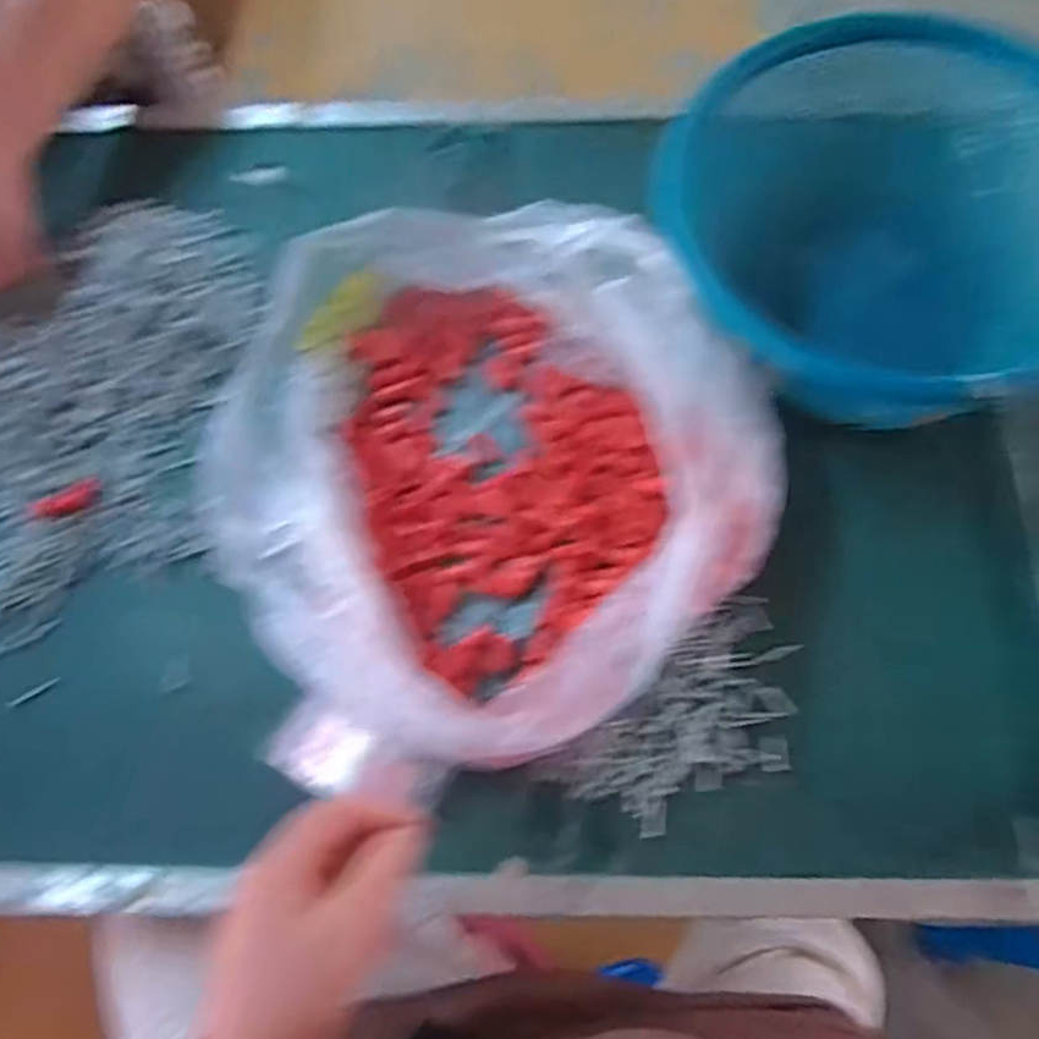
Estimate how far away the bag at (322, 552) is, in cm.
50.5
